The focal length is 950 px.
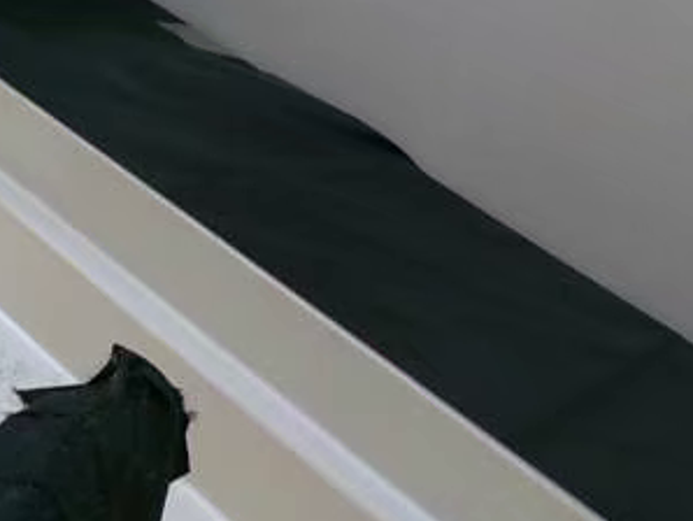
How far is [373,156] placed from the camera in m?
0.63

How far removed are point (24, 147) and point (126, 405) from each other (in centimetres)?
31.5

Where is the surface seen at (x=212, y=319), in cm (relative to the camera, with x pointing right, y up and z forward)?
(-4.4, -2.0, 31.5)

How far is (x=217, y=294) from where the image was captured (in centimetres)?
31.9

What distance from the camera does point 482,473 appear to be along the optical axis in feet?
0.86

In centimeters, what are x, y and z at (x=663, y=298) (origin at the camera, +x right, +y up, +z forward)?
(18.4, -2.3, 53.8)

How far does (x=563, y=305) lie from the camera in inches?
20.20

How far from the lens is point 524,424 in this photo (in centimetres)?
37.0

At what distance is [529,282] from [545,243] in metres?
0.07

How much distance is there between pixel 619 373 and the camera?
1.504ft

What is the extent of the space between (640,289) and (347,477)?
0.34 m

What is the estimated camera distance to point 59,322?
300mm

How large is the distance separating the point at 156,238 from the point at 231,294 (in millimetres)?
40

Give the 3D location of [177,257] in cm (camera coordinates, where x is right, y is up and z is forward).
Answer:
(-5.8, 0.0, 33.1)

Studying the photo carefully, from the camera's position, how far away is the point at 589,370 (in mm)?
450

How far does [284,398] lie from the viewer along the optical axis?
28.9 cm
